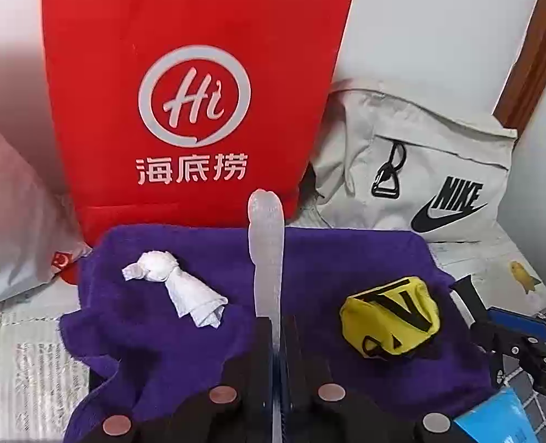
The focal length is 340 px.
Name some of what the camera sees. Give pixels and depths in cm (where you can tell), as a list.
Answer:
- purple towel (179, 342): 24.0 cm
- translucent drawstring pouch (266, 255)
- yellow mesh pouch (390, 317)
- red paper bag (195, 90): 23.2 cm
- white knotted cloth (181, 284): 26.4 cm

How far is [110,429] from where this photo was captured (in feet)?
0.190

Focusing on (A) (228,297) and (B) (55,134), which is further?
(A) (228,297)

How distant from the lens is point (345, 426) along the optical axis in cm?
6.2

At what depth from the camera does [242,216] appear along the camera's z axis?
33.5 cm

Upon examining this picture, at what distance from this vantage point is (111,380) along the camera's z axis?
0.177 metres

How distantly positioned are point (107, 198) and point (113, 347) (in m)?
0.137

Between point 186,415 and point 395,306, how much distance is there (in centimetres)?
27.4

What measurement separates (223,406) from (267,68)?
0.759 feet

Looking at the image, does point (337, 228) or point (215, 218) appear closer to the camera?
point (215, 218)

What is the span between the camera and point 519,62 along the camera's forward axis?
18.58 inches

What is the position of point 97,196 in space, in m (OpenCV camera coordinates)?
(-0.155, -0.024, 0.271)

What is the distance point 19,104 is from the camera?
0.271 meters

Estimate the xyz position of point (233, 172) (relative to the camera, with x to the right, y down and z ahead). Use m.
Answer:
(-0.035, -0.044, 0.296)

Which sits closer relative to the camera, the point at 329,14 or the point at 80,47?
the point at 80,47

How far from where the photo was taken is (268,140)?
285mm

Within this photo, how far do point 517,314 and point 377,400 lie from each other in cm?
13.4

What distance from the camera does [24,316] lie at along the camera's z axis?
0.233 metres
